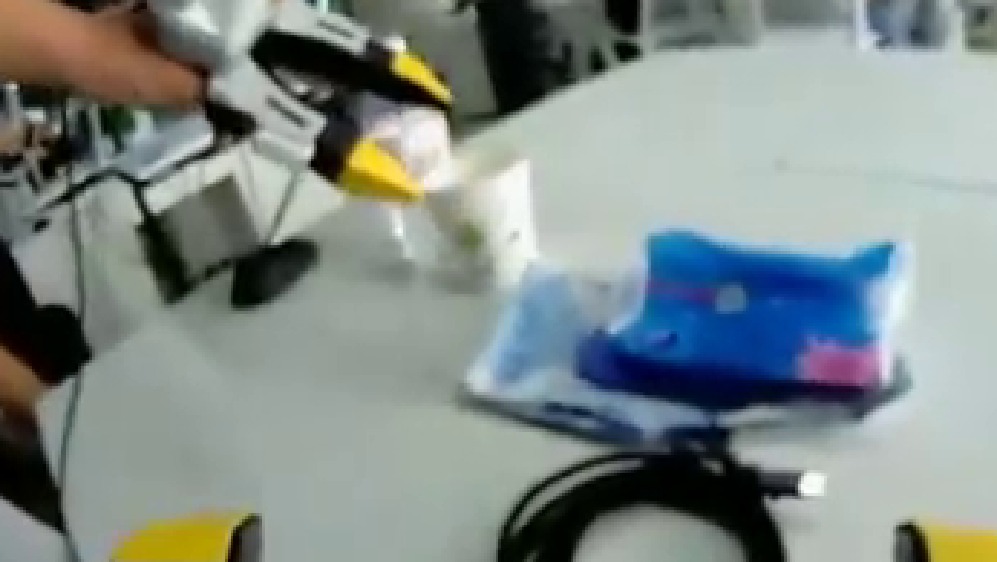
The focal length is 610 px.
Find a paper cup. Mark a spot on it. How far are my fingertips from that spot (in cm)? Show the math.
Where the fingertips would meet: pixel (618, 506), depth ≈ 12.8 cm
Paper cup: pixel (476, 211), depth ≈ 38.8 cm
Ahead = object depth - fingertip depth = 38.8 - 12.8 = 26.0 cm
Right of the fingertips ≈ -6.9 cm
Down from the fingertips ≈ -8.4 cm
Straight-line distance = √(ahead² + right² + down²) = √(26.0² + (-6.9)² + (-8.4)²) = 28.2 cm
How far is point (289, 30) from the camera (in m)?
0.300
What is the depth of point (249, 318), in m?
0.460
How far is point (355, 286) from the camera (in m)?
0.470
